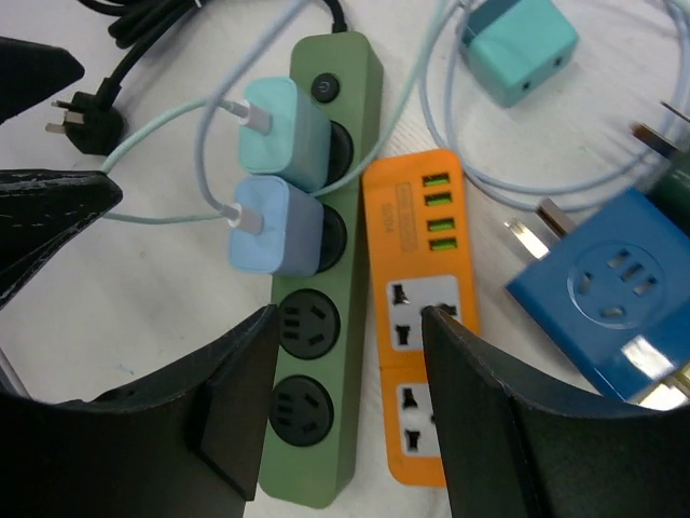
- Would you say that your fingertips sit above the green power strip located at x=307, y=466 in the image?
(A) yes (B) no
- (A)
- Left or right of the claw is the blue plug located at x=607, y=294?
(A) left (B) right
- (B)
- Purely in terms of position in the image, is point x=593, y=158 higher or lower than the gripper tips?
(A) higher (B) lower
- (A)
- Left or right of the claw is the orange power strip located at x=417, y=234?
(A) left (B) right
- (B)
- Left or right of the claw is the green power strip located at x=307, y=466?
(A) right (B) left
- (B)
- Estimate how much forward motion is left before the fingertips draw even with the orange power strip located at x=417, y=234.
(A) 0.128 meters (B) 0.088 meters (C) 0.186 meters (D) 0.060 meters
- (D)
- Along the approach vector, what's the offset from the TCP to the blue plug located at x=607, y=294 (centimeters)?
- 0.8 centimeters
